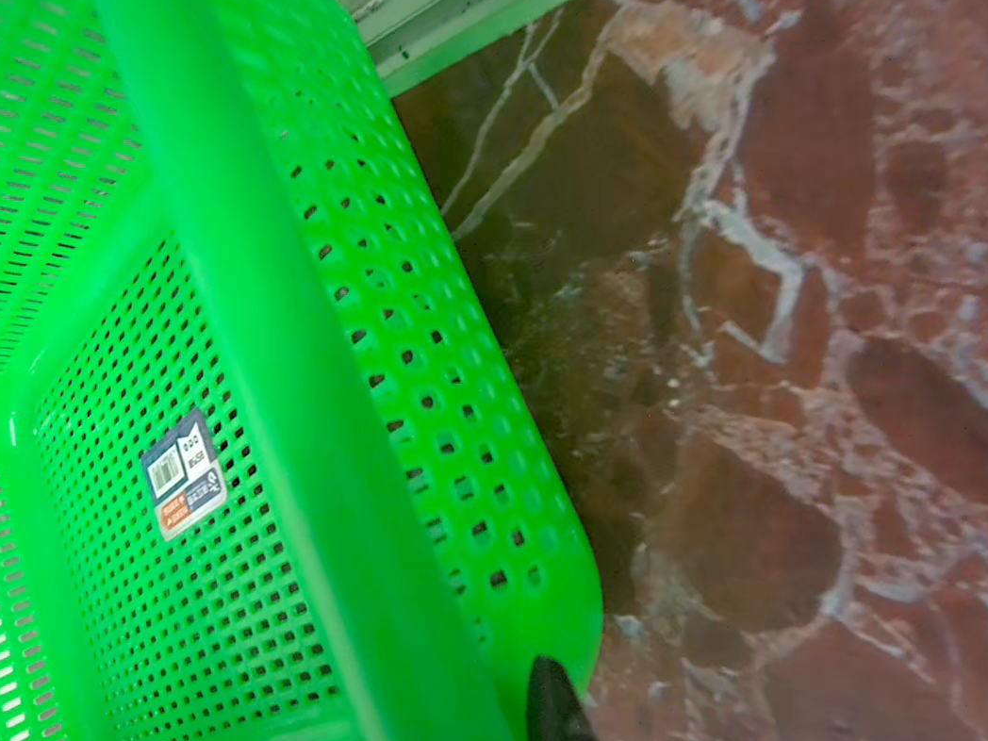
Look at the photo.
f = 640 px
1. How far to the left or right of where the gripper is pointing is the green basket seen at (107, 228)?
It's 136 millimetres to the left.
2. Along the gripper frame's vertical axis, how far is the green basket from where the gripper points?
8 millimetres up in the tool frame.
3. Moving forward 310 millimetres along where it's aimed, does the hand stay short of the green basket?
no
